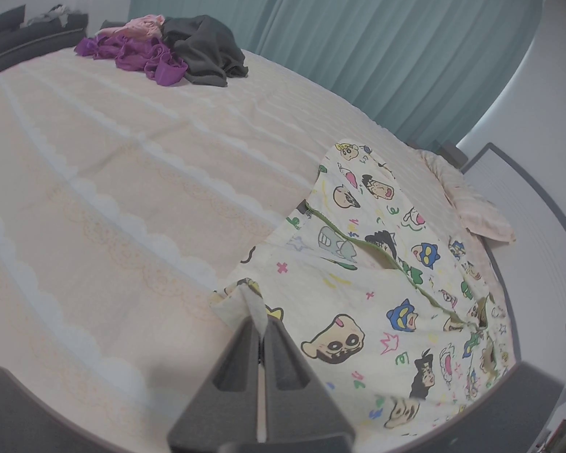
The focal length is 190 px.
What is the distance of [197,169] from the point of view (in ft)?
0.532

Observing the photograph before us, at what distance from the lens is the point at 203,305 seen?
102 mm

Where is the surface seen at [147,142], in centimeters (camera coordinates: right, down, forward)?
(-13.7, -8.6, 15.2)

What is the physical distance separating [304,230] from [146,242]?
130 millimetres

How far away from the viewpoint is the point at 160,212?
121 mm

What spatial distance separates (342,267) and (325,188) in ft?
0.384

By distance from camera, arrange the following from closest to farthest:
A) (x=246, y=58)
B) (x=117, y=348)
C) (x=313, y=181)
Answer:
(x=117, y=348), (x=313, y=181), (x=246, y=58)

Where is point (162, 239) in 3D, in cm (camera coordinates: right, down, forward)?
(-8.1, 0.9, 11.1)

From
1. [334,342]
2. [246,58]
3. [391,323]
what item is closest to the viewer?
[334,342]

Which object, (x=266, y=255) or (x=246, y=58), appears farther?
(x=246, y=58)

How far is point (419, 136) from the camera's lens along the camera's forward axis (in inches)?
51.12

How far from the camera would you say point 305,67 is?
112.5 centimetres

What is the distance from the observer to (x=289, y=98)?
0.453 metres

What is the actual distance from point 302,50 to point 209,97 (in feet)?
4.357

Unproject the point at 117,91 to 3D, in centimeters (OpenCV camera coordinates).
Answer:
(-24.6, -20.7, 17.8)

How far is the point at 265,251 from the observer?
0.129 metres

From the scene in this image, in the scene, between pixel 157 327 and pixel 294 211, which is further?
pixel 294 211

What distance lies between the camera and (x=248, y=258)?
0.421 ft

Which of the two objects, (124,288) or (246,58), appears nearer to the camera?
(124,288)

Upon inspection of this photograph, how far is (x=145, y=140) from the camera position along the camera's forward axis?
0.152 meters

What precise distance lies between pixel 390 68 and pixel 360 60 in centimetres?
21.7

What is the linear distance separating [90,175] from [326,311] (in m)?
0.211

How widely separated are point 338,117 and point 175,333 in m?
0.685
